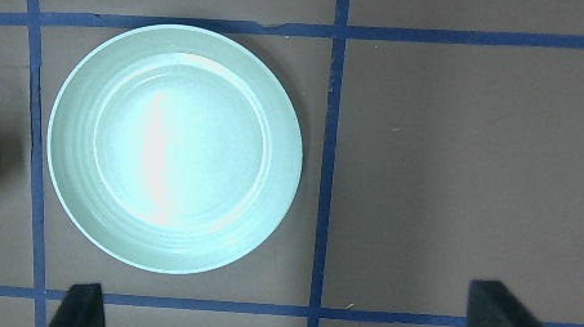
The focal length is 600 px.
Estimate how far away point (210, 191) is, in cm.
49.0
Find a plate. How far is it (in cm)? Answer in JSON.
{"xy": [175, 146], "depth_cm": 48.4}
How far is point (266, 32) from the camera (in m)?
0.468
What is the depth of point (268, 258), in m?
0.510
